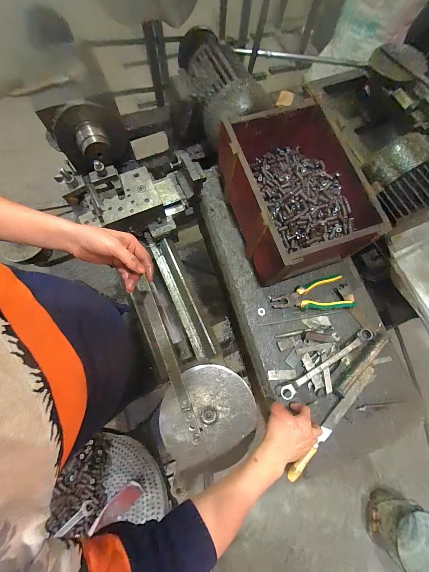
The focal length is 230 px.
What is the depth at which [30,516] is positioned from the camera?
0.567 feet

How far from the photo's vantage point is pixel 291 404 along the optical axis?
48.2 cm

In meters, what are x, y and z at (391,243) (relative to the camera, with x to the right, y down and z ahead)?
(0.381, -0.092, 0.490)

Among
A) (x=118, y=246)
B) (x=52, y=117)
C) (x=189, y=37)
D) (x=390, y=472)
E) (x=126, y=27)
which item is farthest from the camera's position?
(x=390, y=472)

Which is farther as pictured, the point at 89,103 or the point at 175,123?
the point at 175,123

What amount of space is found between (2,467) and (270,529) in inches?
57.97

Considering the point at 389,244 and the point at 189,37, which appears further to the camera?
the point at 189,37

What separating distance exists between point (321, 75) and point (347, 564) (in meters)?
2.26

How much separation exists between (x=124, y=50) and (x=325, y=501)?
1.96m

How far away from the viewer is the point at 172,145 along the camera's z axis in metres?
0.75

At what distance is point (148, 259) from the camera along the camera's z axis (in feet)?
1.26

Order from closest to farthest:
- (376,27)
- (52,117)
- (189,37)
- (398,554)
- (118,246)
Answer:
(118,246) < (52,117) < (189,37) < (398,554) < (376,27)

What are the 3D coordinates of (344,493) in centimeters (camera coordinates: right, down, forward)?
(65.4, 104.0, 114.2)

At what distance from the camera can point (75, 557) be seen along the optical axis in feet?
0.64

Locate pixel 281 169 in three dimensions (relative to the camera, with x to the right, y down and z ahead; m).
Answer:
(0.169, -0.295, 0.577)

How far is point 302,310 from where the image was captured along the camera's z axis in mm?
544

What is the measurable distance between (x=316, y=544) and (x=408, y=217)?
1.51m

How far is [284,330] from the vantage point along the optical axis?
0.53 metres

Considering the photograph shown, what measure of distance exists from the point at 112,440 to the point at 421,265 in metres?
0.79

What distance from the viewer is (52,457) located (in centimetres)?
20.5

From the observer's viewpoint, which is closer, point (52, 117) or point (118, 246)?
point (118, 246)

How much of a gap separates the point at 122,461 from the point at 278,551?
1124 mm

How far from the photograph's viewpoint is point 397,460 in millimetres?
1147
